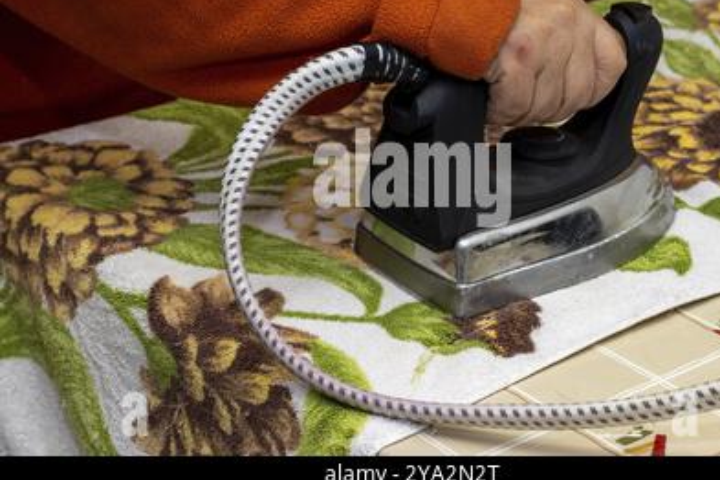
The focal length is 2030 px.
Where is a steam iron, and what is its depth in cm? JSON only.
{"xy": [546, 193], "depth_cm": 134.3}
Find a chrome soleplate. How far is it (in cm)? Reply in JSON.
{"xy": [528, 246], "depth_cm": 132.6}
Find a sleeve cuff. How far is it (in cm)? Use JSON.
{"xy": [447, 0], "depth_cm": 127.0}
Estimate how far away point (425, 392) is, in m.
1.233
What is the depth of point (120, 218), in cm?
139.3
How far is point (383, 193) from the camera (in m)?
1.334
